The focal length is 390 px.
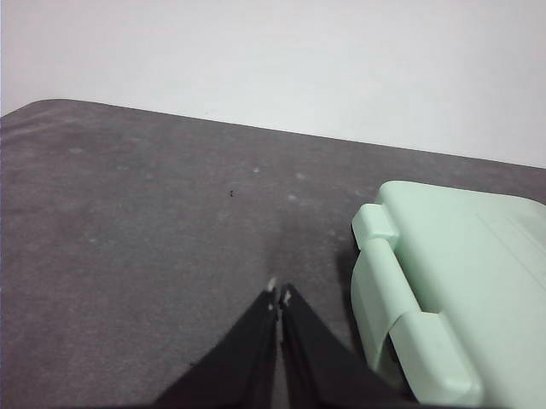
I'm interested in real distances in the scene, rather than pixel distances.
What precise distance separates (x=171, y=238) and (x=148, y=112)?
0.391 m

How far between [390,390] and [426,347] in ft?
0.470

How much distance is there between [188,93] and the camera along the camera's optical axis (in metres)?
0.668

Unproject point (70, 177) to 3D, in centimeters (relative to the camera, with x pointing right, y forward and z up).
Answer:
(-23.5, 43.8, 3.1)

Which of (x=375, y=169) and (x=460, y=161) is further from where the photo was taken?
(x=460, y=161)

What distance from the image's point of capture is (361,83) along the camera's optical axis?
0.672 m

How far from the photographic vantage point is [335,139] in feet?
2.359

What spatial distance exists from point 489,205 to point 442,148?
0.439 meters

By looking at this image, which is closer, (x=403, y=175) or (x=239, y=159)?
(x=239, y=159)

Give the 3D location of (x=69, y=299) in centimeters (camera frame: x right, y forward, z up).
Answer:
(-15.3, 28.5, -6.9)

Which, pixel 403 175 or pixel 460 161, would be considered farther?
pixel 460 161

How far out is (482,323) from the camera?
20.2 cm

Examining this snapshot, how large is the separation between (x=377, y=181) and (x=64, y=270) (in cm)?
42.4

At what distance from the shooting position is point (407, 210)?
30.7 cm

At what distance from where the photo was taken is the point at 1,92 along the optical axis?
2.139ft

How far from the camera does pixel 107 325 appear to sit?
0.270m

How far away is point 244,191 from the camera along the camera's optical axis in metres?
0.478

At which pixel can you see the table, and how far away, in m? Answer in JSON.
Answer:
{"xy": [127, 229], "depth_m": 0.370}
